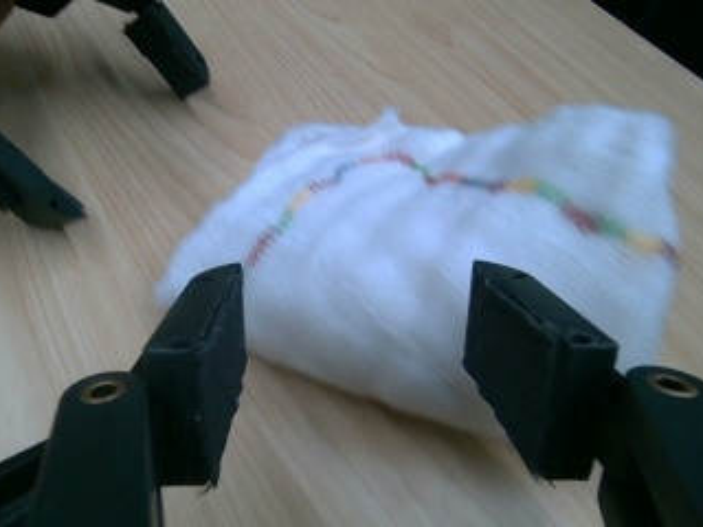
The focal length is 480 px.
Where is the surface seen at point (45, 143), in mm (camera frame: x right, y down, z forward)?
(-134, -52, 198)

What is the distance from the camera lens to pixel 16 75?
0.710ft

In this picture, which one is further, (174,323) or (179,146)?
(179,146)

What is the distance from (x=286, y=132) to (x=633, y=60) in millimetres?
294

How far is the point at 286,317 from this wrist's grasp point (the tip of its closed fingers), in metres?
0.044

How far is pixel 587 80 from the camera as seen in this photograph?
0.340m

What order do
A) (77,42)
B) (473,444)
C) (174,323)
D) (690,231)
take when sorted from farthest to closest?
(690,231), (77,42), (473,444), (174,323)

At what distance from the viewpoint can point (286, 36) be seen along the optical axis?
28.5 cm

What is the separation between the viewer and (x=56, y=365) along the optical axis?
150mm

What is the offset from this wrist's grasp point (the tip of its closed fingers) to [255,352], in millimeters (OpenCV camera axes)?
(-34, 25, 53)

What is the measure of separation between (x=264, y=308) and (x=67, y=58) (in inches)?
7.17

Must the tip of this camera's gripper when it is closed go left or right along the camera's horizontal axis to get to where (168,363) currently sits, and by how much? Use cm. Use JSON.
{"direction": "left", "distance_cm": 2.7}

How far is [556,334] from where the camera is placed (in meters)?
0.072

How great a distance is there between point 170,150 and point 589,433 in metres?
0.199

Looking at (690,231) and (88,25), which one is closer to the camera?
(88,25)

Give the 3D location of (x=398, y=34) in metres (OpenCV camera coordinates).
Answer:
(0.030, -0.151, 0.316)

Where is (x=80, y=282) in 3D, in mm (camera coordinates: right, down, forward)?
(-100, 7, 168)

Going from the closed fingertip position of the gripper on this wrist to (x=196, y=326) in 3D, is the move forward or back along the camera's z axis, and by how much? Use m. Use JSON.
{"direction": "back", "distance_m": 0.040}

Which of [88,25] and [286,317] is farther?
[88,25]

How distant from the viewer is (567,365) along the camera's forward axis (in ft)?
0.230

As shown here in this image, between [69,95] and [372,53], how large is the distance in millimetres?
174

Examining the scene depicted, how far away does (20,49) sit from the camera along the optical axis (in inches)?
8.93

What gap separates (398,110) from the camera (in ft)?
0.885

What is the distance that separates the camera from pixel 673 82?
1.207 feet

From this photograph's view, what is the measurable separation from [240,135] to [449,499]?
0.179 metres

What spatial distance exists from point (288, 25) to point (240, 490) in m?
0.262

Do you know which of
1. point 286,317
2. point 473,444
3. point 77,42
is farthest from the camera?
point 77,42
